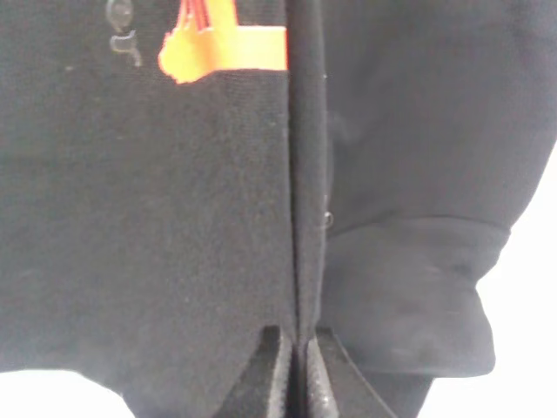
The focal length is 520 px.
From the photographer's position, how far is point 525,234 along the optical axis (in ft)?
1.011

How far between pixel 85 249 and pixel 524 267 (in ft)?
0.806

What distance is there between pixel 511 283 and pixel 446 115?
122mm

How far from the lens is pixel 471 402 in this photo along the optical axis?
1.066ft

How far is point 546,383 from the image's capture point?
0.347 meters

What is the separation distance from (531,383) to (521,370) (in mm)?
14

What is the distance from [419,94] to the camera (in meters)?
0.250

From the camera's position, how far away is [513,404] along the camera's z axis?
337 millimetres

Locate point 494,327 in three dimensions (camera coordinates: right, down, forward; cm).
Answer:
(13.1, 6.9, 31.7)

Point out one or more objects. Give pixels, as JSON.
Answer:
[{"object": "hemmed sleeve", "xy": [409, 305]}]

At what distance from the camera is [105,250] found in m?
0.222

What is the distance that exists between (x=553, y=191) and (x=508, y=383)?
0.403 ft

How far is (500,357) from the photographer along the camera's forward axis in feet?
1.064

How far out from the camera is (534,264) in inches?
12.44

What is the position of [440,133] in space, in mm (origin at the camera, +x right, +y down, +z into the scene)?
(79, -38, 253)
